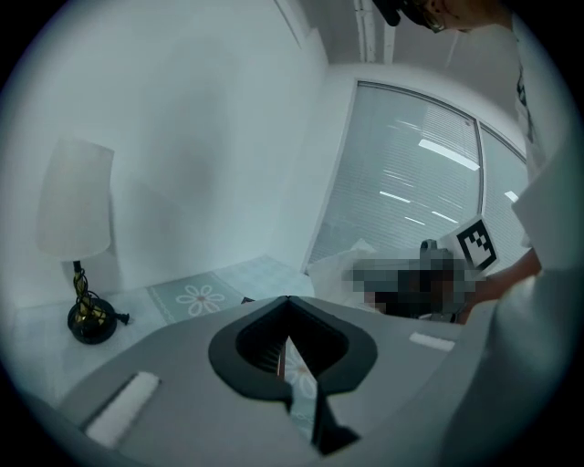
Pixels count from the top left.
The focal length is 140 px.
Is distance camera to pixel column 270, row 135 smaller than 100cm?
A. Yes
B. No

A

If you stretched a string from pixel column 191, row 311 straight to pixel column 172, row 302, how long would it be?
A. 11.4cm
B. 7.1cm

B

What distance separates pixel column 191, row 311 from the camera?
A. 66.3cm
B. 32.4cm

B

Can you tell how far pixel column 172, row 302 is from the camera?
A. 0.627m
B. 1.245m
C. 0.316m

C

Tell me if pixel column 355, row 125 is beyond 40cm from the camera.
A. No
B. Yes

B

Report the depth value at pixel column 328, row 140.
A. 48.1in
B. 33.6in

B

